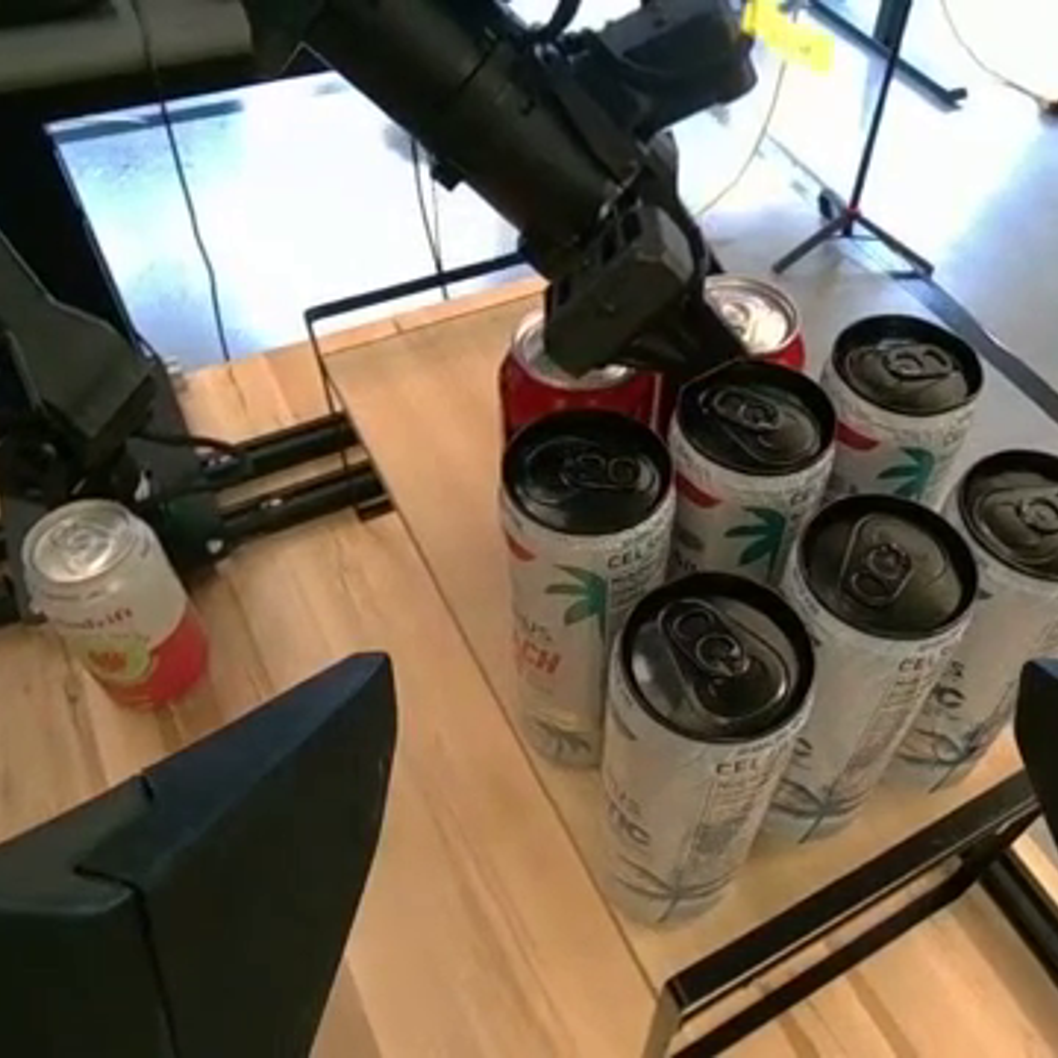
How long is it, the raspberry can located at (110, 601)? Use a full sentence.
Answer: The overall length of the raspberry can located at (110, 601) works out to 127 mm.
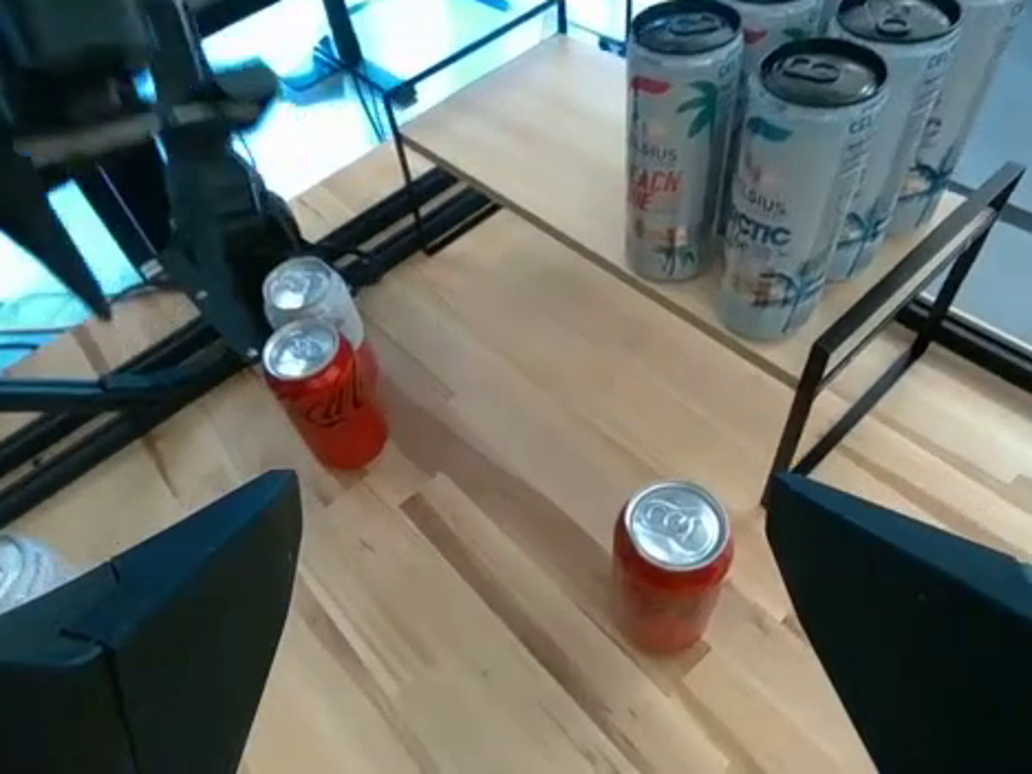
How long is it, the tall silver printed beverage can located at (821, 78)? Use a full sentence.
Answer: The overall length of the tall silver printed beverage can located at (821, 78) works out to 160 mm.
